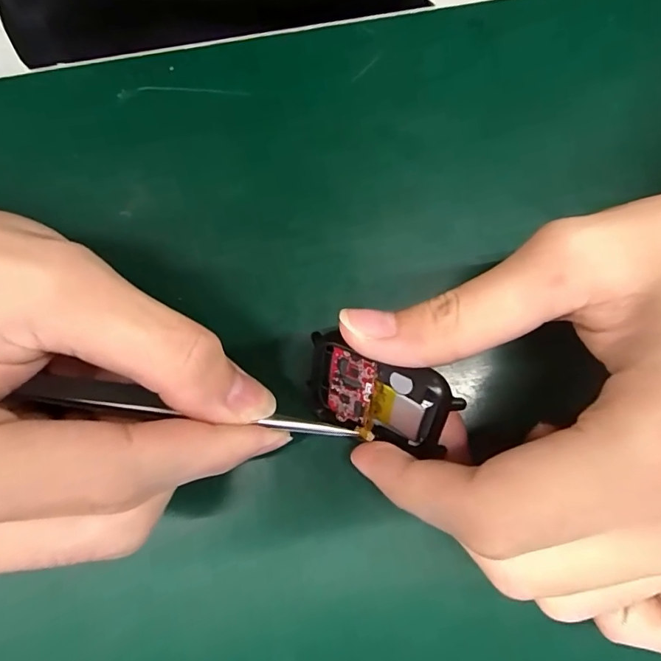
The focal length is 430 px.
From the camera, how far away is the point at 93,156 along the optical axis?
0.584 feet

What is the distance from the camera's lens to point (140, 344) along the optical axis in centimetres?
11.3

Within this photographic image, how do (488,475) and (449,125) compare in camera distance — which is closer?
(488,475)

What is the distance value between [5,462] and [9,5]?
1.453 ft

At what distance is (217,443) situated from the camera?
0.401ft

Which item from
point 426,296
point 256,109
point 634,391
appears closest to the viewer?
point 634,391

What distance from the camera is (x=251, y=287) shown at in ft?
0.544

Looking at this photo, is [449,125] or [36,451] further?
[449,125]

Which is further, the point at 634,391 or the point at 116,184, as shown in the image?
the point at 116,184

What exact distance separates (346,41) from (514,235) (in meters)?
0.111

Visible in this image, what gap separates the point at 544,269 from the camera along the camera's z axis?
108 millimetres

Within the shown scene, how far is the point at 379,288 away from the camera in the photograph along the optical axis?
162mm

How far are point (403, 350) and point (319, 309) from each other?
55mm

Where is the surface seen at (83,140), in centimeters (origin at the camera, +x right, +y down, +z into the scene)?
(-10.4, -8.1, 17.9)

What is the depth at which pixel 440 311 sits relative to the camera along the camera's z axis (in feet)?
0.384

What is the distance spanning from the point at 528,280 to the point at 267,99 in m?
0.135

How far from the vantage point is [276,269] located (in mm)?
167

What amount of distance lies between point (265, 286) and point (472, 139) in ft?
0.359

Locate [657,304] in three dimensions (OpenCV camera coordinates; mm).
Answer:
(76, -6, 97)

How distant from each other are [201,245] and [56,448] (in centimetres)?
9.2

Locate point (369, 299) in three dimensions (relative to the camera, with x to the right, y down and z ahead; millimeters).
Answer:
(15, -12, 161)

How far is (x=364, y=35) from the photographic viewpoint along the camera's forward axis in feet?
0.580

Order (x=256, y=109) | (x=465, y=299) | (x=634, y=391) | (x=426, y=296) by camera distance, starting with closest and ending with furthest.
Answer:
(x=634, y=391), (x=465, y=299), (x=426, y=296), (x=256, y=109)
